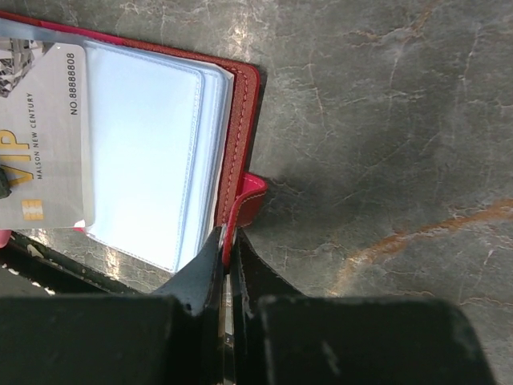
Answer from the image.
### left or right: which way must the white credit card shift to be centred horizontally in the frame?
Right.

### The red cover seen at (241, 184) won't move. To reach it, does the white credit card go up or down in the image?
Down.

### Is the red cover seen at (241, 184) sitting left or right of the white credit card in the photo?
Right.

